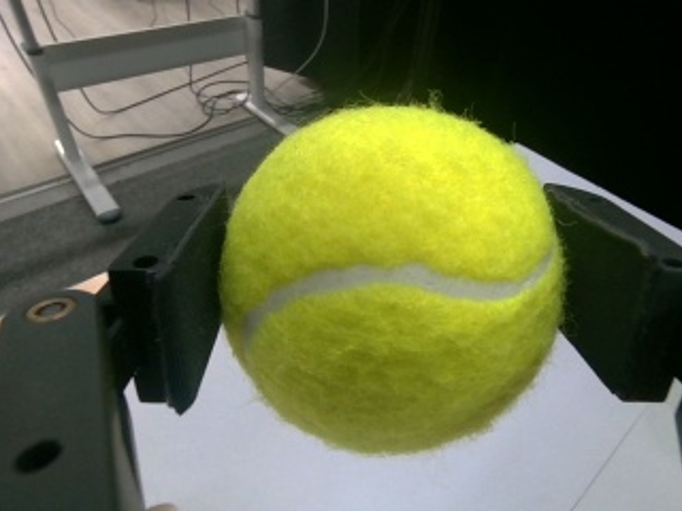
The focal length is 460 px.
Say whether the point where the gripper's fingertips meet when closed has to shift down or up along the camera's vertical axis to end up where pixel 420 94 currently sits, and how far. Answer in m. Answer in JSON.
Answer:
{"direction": "up", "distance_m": 0.558}

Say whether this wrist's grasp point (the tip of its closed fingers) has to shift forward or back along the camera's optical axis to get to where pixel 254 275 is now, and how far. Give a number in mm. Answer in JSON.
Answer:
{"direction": "back", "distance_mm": 23}

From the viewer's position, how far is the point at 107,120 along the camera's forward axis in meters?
1.952

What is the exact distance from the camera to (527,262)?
0.078 metres

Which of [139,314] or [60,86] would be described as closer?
[139,314]

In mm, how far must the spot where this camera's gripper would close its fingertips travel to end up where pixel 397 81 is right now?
1785

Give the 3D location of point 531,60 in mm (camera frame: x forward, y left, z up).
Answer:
(1321, -554, 566)

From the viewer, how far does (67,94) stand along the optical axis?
206.1 cm

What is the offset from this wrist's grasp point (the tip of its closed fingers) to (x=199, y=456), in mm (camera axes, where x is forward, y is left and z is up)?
(197, 100, -137)

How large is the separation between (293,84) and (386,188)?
2405 mm

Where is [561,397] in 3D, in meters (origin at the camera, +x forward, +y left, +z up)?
(0.357, -0.174, -0.112)

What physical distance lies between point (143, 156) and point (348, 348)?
1898 mm

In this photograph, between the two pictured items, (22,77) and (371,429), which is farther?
(22,77)

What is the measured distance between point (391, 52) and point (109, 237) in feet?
3.820

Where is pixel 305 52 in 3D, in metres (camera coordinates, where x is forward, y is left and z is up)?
(1.954, 0.147, 0.860)

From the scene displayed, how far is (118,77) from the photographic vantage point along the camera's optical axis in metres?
1.622

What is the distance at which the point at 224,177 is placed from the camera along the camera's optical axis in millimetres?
1710

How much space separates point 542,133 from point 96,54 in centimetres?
145.1

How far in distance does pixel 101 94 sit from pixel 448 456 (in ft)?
7.581

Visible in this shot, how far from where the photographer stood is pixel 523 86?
1378mm

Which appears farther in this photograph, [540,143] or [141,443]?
[540,143]

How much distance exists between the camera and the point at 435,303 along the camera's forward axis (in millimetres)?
72

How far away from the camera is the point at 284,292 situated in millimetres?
80

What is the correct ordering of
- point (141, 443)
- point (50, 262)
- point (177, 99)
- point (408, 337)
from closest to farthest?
point (408, 337)
point (141, 443)
point (50, 262)
point (177, 99)

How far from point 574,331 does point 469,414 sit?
0.109 ft

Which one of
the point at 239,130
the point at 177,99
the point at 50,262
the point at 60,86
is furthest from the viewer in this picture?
the point at 177,99

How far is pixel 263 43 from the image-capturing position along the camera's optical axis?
81.51 inches
